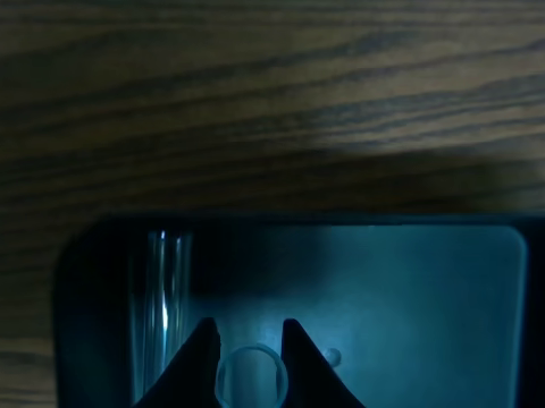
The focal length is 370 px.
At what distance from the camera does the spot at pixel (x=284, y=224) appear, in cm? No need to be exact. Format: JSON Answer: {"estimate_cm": 15}
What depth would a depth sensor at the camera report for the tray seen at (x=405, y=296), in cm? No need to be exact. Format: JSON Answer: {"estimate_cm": 16}
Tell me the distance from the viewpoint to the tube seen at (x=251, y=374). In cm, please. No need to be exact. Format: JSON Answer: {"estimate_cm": 15}
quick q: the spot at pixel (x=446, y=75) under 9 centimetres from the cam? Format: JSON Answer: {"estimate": false}
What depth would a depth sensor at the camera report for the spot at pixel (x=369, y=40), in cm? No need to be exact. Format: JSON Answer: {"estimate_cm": 15}
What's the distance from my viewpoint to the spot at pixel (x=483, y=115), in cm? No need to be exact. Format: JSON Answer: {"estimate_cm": 16}
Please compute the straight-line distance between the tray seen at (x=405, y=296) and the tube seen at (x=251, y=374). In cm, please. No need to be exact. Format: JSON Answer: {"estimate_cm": 7}
